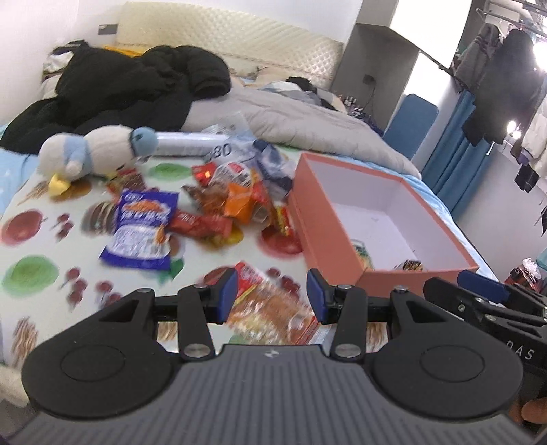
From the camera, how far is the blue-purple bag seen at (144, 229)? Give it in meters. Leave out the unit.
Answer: 0.373
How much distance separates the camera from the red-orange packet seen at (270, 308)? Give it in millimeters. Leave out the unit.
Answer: 347
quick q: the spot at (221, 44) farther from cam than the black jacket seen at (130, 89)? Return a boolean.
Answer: true
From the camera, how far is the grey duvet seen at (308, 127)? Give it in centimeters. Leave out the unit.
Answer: 87.8
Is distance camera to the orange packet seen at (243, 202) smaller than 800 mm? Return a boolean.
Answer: true
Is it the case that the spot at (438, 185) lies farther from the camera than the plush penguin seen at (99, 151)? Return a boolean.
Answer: true
